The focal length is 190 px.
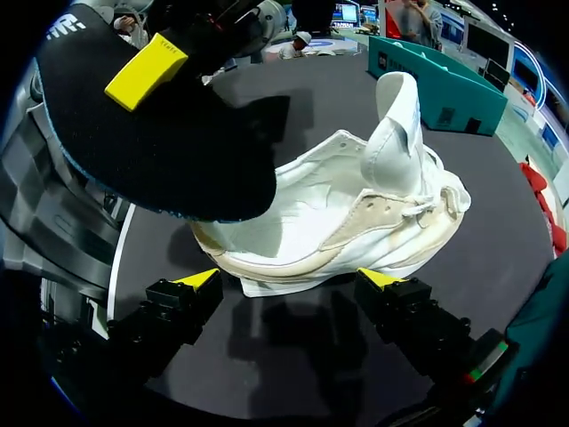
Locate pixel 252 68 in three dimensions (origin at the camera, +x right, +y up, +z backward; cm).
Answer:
(-14.8, 59.0, -64.5)

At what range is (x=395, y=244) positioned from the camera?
0.127 meters

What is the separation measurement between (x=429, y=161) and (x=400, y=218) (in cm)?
6.6

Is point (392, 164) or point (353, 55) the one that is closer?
point (392, 164)

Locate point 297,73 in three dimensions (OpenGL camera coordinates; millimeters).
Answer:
(36, 436, -513)

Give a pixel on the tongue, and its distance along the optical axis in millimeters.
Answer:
(396, 115), 66 millimeters

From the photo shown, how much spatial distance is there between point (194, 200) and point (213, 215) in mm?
11

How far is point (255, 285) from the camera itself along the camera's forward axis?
0.540 ft

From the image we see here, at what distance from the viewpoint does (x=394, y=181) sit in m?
0.093

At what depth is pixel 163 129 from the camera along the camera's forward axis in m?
0.068

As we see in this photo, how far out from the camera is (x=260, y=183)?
0.111 meters

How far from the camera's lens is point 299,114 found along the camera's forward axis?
354 mm

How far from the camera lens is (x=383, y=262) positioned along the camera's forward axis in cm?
13.6

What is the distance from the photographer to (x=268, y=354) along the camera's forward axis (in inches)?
5.73

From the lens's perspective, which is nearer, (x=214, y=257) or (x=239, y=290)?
(x=214, y=257)

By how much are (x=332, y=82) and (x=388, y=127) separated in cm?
49.0

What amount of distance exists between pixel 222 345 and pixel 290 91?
535mm
